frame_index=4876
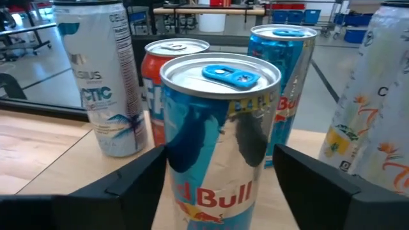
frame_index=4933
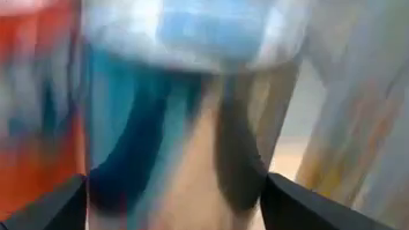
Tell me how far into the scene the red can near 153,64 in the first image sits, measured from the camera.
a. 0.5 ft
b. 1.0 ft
a. 0.5 ft
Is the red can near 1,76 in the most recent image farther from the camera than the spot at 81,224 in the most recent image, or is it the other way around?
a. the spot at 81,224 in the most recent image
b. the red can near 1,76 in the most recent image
b. the red can near 1,76 in the most recent image
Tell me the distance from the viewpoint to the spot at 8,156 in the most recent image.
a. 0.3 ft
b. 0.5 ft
b. 0.5 ft
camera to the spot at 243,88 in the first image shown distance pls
0.3 ft.
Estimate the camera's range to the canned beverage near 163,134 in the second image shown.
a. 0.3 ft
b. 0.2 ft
a. 0.3 ft
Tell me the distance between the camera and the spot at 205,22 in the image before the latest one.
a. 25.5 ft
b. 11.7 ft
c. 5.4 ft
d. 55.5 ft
b. 11.7 ft
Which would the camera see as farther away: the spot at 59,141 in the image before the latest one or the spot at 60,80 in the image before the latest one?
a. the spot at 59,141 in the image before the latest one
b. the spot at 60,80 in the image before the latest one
b. the spot at 60,80 in the image before the latest one
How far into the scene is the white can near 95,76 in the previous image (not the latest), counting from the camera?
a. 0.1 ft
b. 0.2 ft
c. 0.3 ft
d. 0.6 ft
d. 0.6 ft
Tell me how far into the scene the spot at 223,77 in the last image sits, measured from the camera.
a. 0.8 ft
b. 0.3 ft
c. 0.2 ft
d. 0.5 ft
b. 0.3 ft
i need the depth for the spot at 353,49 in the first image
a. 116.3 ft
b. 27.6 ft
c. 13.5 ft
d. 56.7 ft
c. 13.5 ft
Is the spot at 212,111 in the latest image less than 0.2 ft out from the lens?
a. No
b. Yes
a. No
